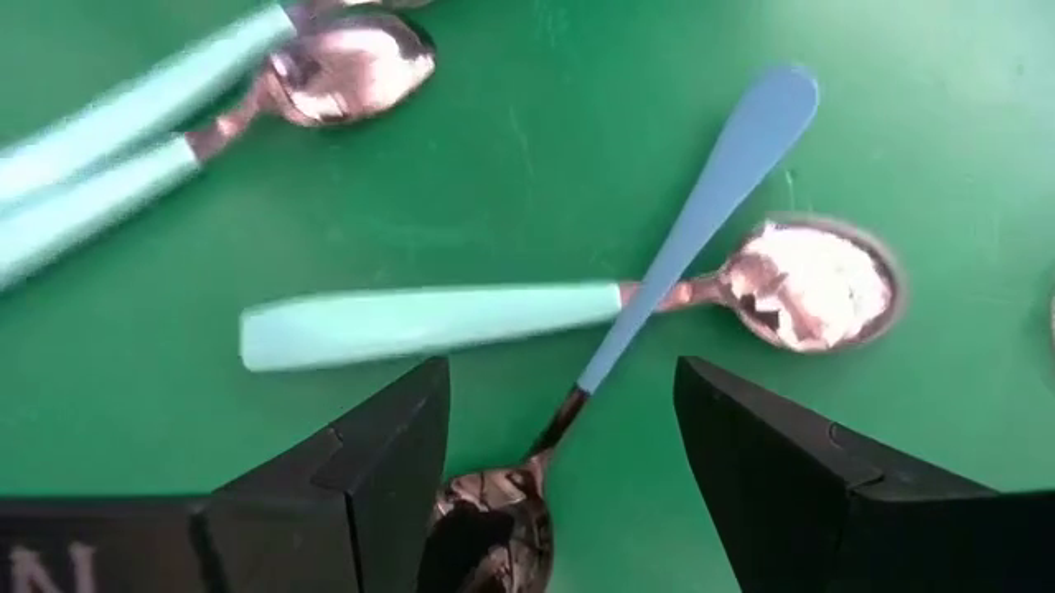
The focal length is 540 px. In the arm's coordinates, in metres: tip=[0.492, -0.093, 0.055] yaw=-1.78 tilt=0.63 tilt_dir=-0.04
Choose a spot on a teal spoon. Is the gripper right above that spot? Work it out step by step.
Teal spoon: pixel (544, 313)
Spot straight below the gripper: (580, 395)
Error right in the picture ≈ -0.009 m
Error up in the picture ≈ 0.022 m
Picture right, in the arm's axes = (cos(yaw), sin(yaw)) = (cos(-1.78), sin(-1.78)) = (-0.208, -0.978)
Picture up, in the arm's axes = (-sin(yaw), cos(yaw)) = (0.978, -0.208)
Move = error right × picture right + error up × picture up = -0.009 × (-0.208, -0.978) + 0.022 × (0.978, -0.208) = (0.023, 0.004) m
Goal = tip + move = (0.492, -0.093) + (0.023, 0.004) = (0.515, -0.089) m
Length of the move = √(0.023² + 0.004²) = 0.023 m
Lined up (within 0.02 m)? 0.023 ≥ 0.02, so no
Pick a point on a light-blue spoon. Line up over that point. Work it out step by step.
Light-blue spoon: pixel (693, 216)
Spot straight below the gripper: (580, 395)
Error right in the picture ≈ 0.034 m
Error up in the picture ≈ 0.049 m
Picture right, in the arm's axes = (cos(yaw), sin(yaw)) = (cos(-1.78), sin(-1.78)) = (-0.208, -0.978)
Picture up, in the arm's axes = (-sin(yaw), cos(yaw)) = (0.978, -0.208)
Move = error right × picture right + error up × picture up = 0.034 × (-0.208, -0.978) + 0.049 × (0.978, -0.208) = (0.041, -0.043) m
Goal = tip + move = (0.492, -0.093) + (0.041, -0.043) = (0.533, -0.136) m
Length of the move = √(0.041² + (-0.043)²) = 0.059 m
Already lined up (within 0.02 m)? 0.059 ≥ 0.02, so no
